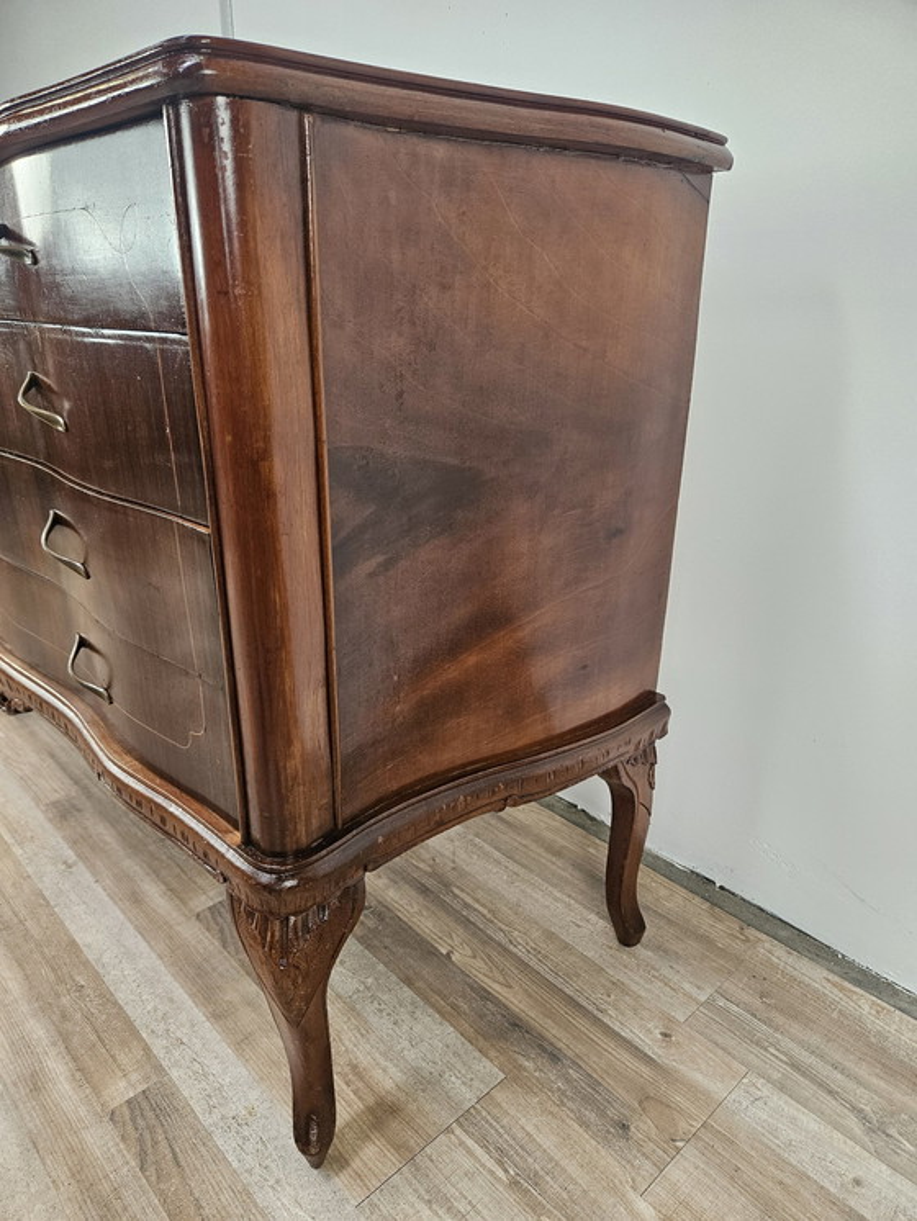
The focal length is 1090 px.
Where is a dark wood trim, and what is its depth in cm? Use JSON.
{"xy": [259, 446], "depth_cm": 84.9}
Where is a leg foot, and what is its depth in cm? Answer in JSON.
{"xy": [302, 997], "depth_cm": 104.0}
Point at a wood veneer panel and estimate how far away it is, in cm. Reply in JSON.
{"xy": [498, 439], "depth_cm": 98.9}
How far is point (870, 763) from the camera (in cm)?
133.6
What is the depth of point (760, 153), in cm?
124.5
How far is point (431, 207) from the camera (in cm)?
88.6
